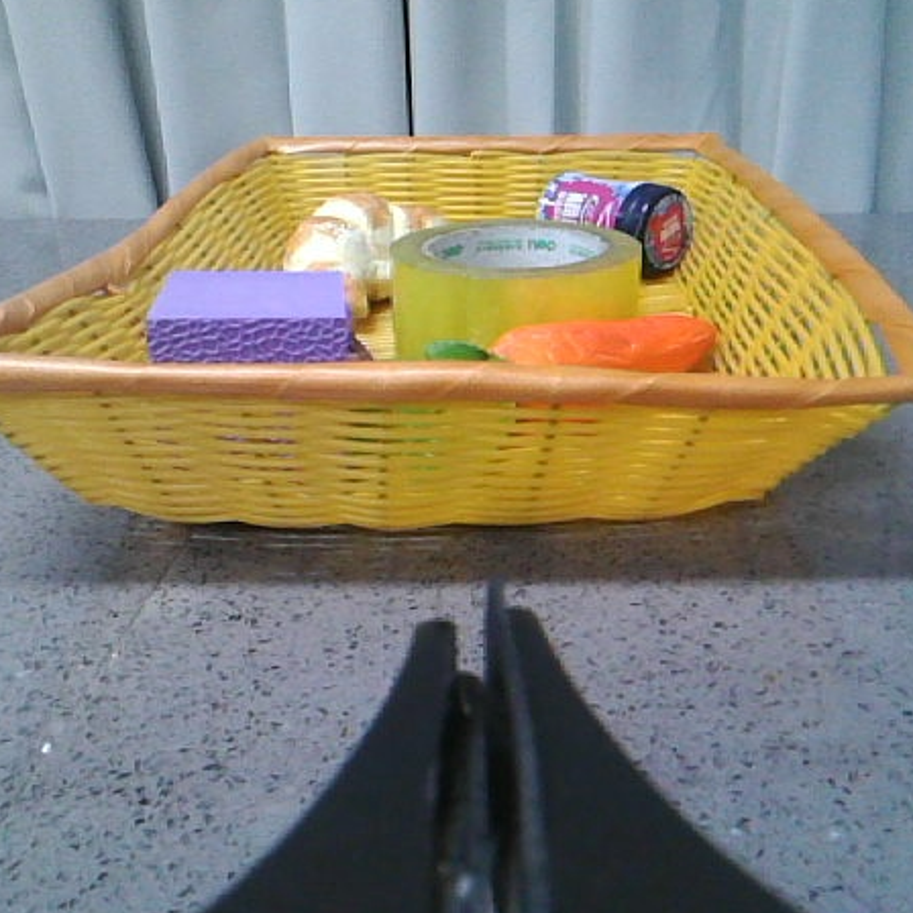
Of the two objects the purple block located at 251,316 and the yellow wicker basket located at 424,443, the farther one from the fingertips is the purple block.
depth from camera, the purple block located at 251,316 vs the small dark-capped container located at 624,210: closer
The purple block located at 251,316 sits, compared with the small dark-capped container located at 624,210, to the left in the photo.
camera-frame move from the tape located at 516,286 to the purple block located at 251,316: 8.5 cm left, 2.1 cm down and 8.7 cm back
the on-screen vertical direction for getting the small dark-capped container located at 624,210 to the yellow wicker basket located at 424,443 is down
